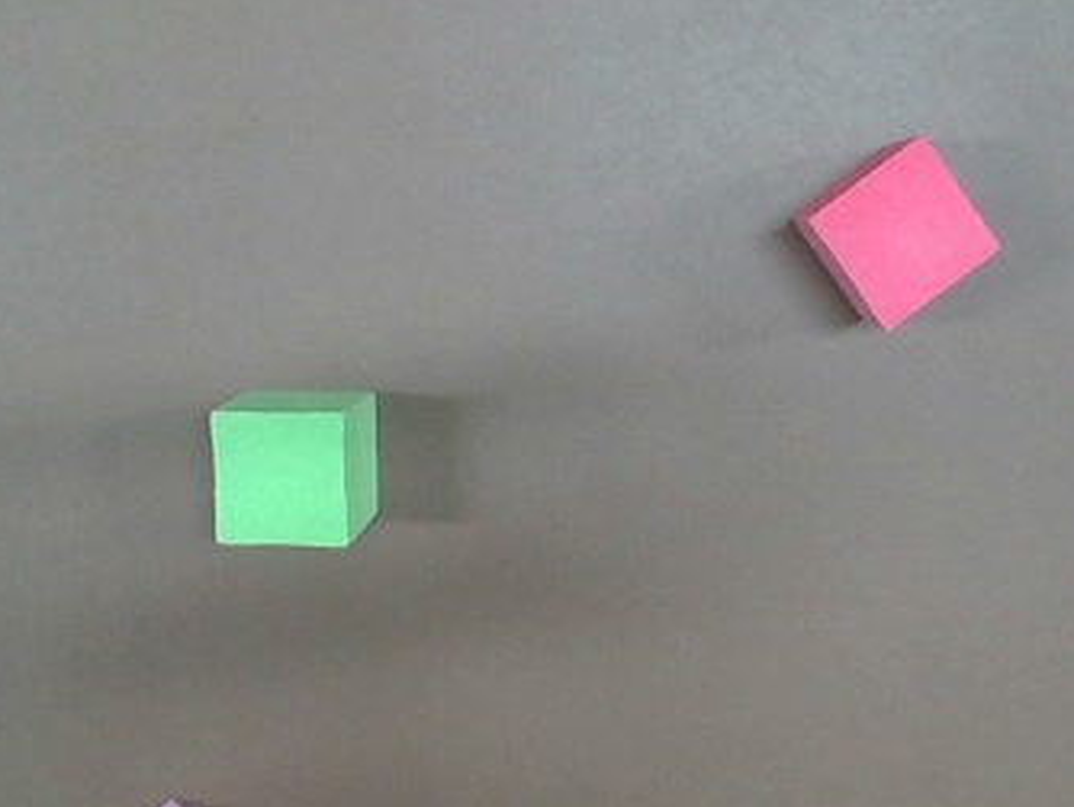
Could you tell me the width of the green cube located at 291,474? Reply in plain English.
Best guess: 0.073 m.
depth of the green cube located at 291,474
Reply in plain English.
0.541 m, roughly.
